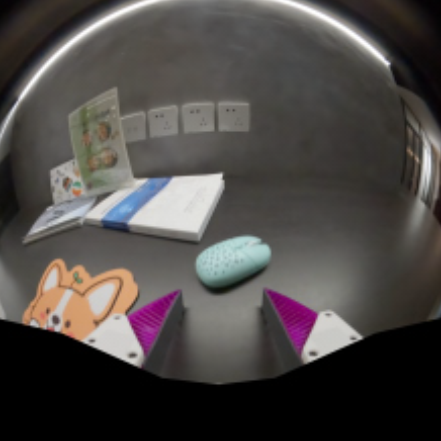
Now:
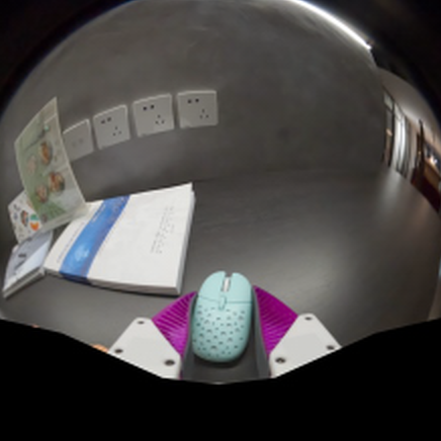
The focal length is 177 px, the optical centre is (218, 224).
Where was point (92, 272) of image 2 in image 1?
[133, 220]
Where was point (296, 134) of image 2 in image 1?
[316, 146]
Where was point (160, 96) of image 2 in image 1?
[205, 103]
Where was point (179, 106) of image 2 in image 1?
[219, 113]
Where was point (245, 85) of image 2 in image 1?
[273, 101]
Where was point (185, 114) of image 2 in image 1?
[223, 120]
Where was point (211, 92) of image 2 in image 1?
[245, 104]
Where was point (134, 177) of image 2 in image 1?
[177, 165]
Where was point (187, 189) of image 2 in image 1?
[218, 177]
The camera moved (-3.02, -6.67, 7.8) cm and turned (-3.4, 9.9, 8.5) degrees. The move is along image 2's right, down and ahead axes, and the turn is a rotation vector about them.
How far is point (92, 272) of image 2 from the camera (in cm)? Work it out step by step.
In image 1: (133, 220)
Lens distortion: too large to triangulate
Depth ≈ 20.3 cm
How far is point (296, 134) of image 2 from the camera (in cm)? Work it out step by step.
In image 1: (316, 146)
Lens distortion: too large to triangulate
Depth ≈ 43.2 cm
